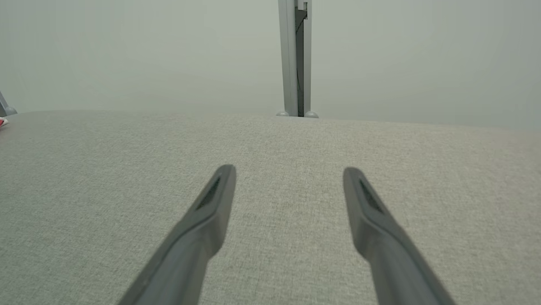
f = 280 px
what's the real distance the spot at pixel (84, 128) to the spot at pixel (50, 27)
Answer:
57.6 centimeters
Which is at less depth: the spot at pixel (84, 128) or the spot at pixel (379, 230)?
Answer:
The spot at pixel (379, 230)
Judging by depth only, is the spot at pixel (525, 149) nearer to the viewer than the spot at pixel (50, 27)?
Answer:
Yep
